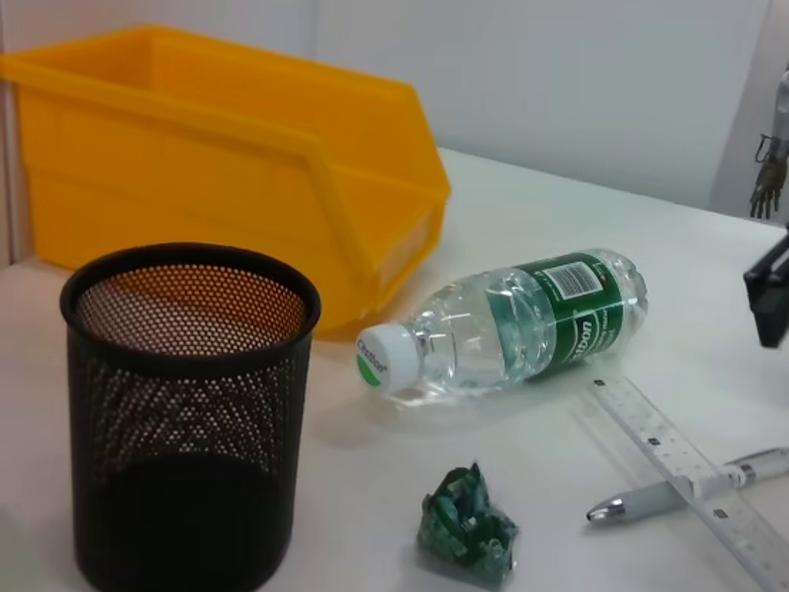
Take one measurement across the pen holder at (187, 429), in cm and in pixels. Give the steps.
Real size: about 7.3 cm
Edges: (70, 427), (300, 427)
Apparent size = 300 - 70 = 230 px
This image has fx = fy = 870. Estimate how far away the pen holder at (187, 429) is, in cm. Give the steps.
Depth = focal length * real size / apparent size = 870 * 7.3 / 230 = 27.6 cm
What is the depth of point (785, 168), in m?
2.262
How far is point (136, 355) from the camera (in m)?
0.254
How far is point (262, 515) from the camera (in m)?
0.303
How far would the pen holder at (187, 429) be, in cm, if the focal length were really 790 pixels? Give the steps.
Depth = focal length * real size / apparent size = 790 * 7.3 / 230 = 25.1 cm
